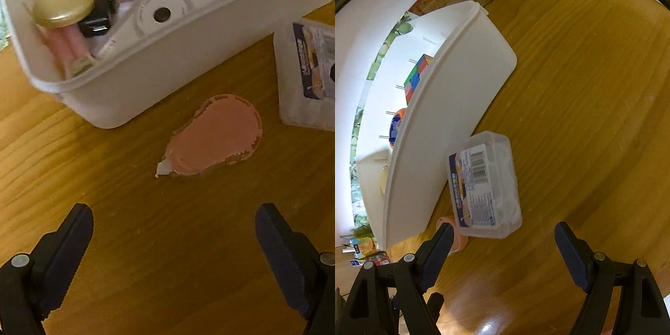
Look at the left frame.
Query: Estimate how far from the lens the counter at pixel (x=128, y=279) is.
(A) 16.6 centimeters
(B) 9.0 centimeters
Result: (A)
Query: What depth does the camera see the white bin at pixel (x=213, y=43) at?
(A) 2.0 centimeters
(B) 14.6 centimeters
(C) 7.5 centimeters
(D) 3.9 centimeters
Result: (B)
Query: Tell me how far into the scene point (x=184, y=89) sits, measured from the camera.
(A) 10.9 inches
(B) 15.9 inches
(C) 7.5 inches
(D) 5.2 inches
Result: (C)
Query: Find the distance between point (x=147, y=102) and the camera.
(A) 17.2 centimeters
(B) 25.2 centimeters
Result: (A)
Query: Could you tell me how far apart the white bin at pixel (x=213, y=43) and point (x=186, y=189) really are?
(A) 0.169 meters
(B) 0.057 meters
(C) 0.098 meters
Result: (C)
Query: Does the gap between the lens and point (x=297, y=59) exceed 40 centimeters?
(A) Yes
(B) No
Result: (B)
